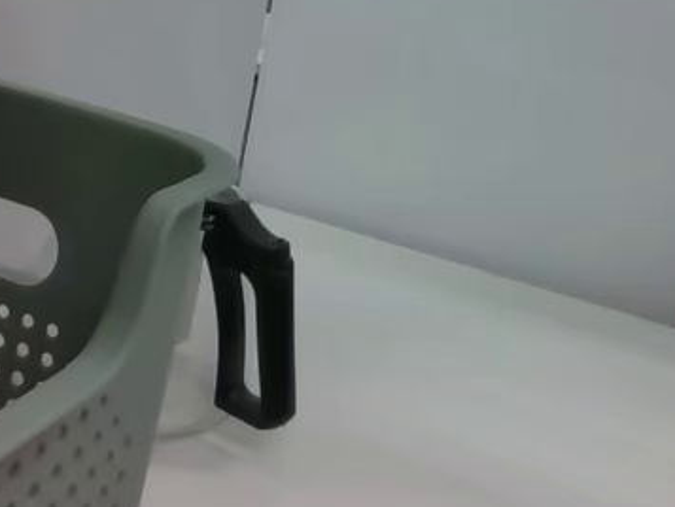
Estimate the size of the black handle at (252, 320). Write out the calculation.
Actual size ≈ 11.0 cm
Opposite edges: (244, 200), (261, 429)
Size in pixels = √((261 - 244)² + (429 - 200)²) = 230 px
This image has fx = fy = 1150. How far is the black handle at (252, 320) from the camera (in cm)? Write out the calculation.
Distance from the camera = focal length × actual size / size in pixels = 1150 × 11.0 / 230 = 55.0 cm
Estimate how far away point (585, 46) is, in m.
0.90
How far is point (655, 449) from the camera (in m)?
0.67
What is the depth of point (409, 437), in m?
0.62
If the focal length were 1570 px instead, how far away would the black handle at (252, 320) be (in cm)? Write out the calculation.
Distance from the camera = focal length × actual size / size in pixels = 1570 × 11.0 / 230 = 75.1 cm
